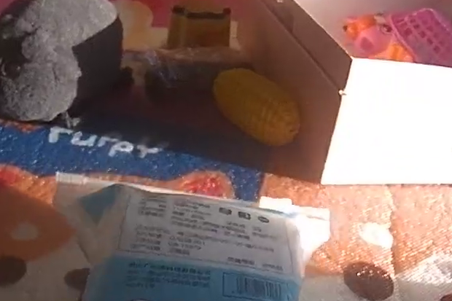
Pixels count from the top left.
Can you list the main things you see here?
Toy corn, white box, blue-and-white packet, grey lump, patterned mat
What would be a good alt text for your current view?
Assorted items, some of them toys, lie on a colourful mat in bright sunlight.
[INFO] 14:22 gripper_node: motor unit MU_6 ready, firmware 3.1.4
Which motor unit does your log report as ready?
The log reports motor unit MU_6 as ready.
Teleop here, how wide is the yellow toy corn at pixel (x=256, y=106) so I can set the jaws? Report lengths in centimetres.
In reality, the yellow toy corn at pixel (x=256, y=106) is 3.2 cm wide.
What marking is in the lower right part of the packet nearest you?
A barcode
